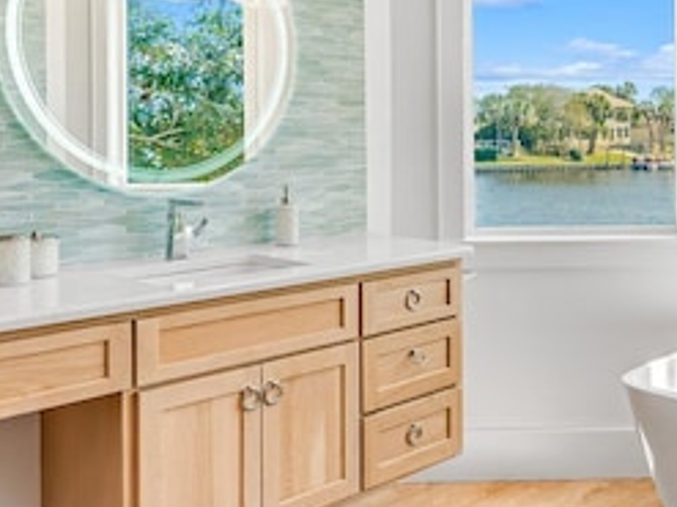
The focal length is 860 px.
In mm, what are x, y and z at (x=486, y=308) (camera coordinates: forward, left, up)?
(3111, -540, -193)

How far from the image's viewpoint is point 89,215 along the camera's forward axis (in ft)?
8.15

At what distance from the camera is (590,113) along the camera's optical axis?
3.05 m

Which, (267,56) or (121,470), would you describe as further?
(267,56)

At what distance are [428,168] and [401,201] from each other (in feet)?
0.50

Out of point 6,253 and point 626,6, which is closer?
point 6,253

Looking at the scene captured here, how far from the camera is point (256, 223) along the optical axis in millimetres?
2789

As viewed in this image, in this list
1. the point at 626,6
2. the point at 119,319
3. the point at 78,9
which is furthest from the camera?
the point at 626,6

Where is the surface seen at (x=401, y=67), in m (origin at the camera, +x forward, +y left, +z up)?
(3.03, -0.23, 0.67)

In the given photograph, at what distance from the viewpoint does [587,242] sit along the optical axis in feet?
9.88

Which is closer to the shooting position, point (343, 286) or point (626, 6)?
point (343, 286)

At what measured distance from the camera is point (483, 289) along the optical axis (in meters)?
3.10

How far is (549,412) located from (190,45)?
175 centimetres

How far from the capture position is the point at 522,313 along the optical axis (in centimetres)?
310

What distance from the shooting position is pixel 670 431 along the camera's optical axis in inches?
85.0

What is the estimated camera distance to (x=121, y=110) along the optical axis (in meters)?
2.50

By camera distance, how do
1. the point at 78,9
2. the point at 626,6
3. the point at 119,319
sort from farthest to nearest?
the point at 626,6
the point at 78,9
the point at 119,319

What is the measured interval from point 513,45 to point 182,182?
4.19 ft

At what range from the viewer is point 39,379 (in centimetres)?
196

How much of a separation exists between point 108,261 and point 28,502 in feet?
2.04

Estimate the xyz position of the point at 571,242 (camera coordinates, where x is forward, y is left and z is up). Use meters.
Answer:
(3.02, -0.84, 0.04)

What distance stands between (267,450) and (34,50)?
3.84ft

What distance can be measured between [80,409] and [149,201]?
61 cm
